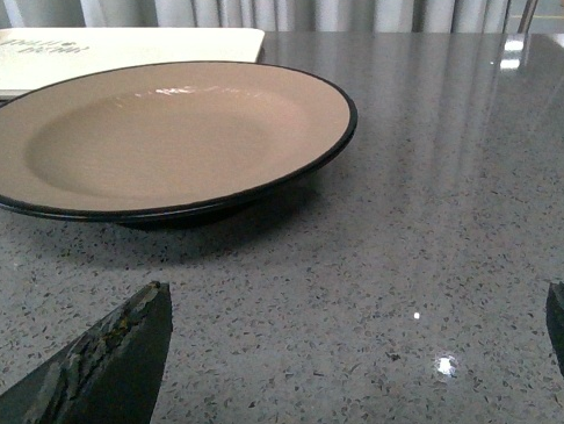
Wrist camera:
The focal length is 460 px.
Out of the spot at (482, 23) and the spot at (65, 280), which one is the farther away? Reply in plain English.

Comparing how far the spot at (482, 23) and the spot at (65, 280) are from the camera, the farther is the spot at (482, 23).

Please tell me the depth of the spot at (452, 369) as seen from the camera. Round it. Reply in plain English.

Relative to the camera, the spot at (452, 369) sits at a depth of 18 cm.

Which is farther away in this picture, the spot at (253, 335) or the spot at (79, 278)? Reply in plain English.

In terms of distance to the camera, between the spot at (253, 335) and the spot at (79, 278) the larger belongs to the spot at (79, 278).

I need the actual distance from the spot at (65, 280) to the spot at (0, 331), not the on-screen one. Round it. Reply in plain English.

The vector from the spot at (65, 280) to the spot at (0, 331) has a length of 3 cm.

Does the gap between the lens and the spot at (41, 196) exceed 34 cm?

Nope

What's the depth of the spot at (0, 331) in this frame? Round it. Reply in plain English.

In camera coordinates, the spot at (0, 331) has a depth of 20 cm.

